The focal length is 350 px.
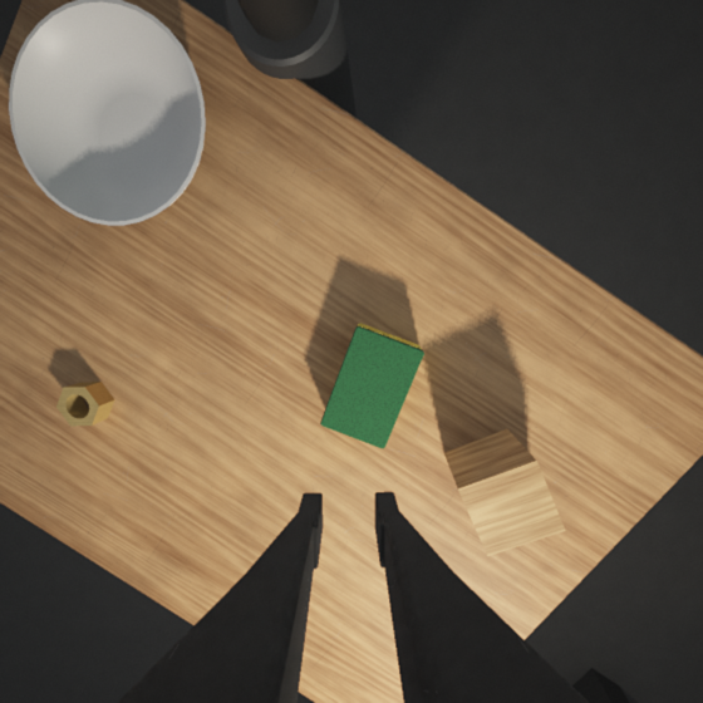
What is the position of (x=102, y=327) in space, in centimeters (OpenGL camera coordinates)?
(-24.3, 2.4, -34.1)

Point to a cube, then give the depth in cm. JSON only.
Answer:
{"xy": [504, 492], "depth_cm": 26.9}

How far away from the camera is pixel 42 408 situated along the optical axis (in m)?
0.361

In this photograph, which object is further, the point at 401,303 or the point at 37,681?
the point at 37,681

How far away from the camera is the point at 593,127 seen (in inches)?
40.83

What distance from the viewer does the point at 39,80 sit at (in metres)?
0.282

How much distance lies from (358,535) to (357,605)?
3.27 inches

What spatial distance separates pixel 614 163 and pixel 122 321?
1.347 meters

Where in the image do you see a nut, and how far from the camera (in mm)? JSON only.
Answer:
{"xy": [78, 407], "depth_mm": 348}

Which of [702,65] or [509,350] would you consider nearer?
[509,350]

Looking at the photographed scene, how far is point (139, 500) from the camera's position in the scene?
37.0 cm

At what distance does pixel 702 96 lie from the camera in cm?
100.2

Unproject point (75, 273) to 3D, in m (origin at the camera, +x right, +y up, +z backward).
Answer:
(-0.264, 0.075, -0.334)

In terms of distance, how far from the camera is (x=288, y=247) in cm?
31.3

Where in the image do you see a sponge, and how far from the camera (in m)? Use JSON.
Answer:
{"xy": [372, 386], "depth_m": 0.294}

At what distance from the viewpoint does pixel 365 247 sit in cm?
30.8

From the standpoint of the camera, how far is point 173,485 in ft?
1.192

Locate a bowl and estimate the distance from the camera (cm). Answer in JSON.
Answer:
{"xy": [107, 111], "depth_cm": 30.3}

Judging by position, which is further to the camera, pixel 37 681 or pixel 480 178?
pixel 37 681

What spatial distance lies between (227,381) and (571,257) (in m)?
1.163

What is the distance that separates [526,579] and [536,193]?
109.7cm
